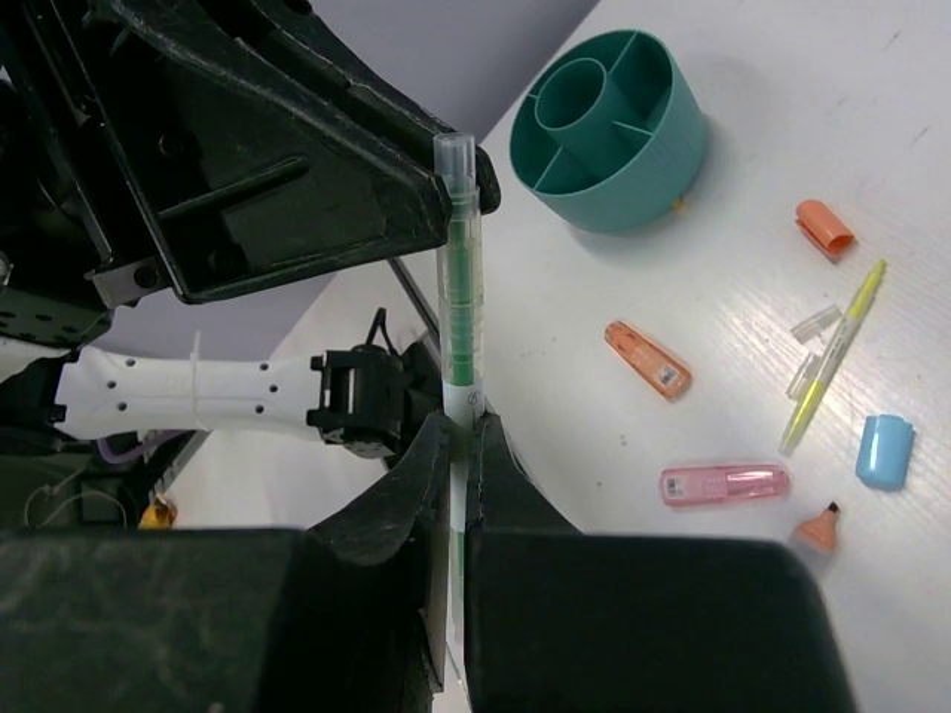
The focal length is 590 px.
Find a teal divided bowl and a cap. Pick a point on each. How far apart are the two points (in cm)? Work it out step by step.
Teal divided bowl: pixel (609, 132), depth ≈ 44.7 cm
Cap: pixel (889, 434), depth ≈ 34.5 cm
Gap in the image plane ≈ 26.2 cm
Depth gap = 44.7 - 34.5 = 10.2 cm
Total distance = sqrt(gap in the image plane^2 + depth gap^2) = sqrt(26.2^2 + 10.2^2) = 28.1 cm
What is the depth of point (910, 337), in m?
0.365
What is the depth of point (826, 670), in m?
0.029
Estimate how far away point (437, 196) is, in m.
0.114
